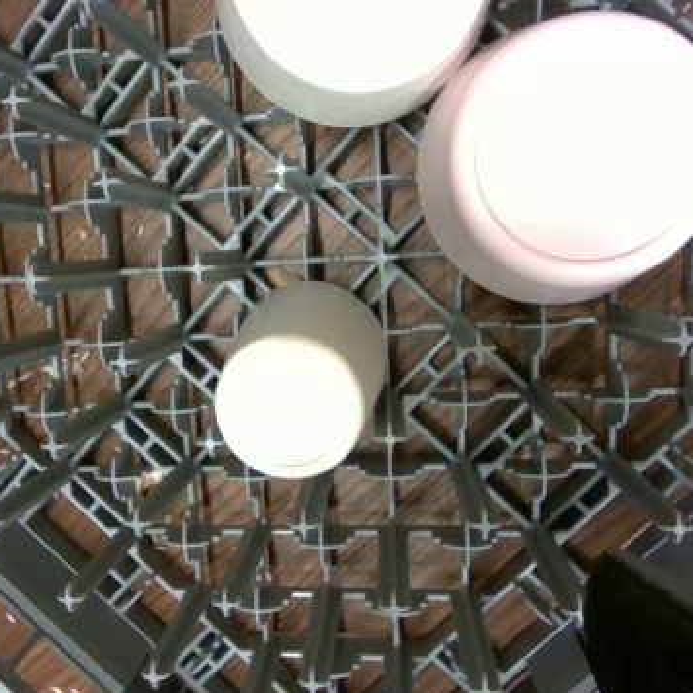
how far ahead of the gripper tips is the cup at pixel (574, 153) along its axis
16.2 cm

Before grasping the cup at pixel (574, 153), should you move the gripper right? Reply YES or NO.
YES

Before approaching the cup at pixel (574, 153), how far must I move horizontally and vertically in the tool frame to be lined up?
10.4 cm right, 4.1 cm up

